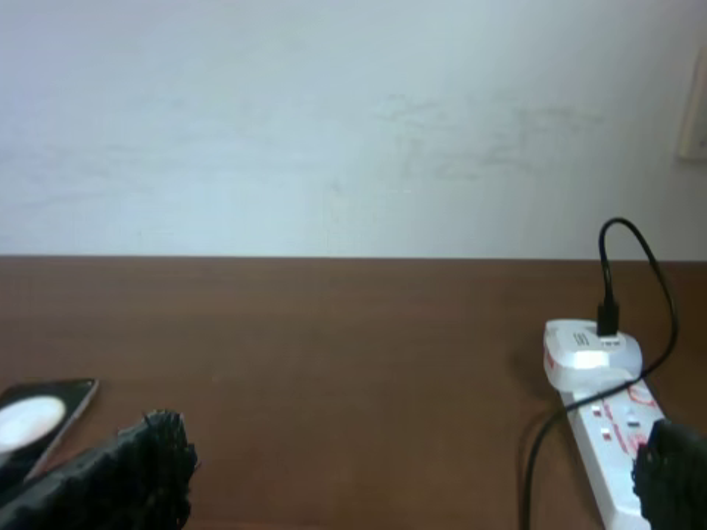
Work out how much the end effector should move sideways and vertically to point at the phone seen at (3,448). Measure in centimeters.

29.5 to the left and 18.6 down

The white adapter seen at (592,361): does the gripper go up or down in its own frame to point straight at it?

down

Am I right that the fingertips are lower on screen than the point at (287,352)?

yes

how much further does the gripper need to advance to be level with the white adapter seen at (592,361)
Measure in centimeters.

22.0

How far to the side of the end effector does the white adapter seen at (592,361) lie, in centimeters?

12.6 to the right

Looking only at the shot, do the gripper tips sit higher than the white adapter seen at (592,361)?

no

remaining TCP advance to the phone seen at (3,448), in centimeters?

17.6

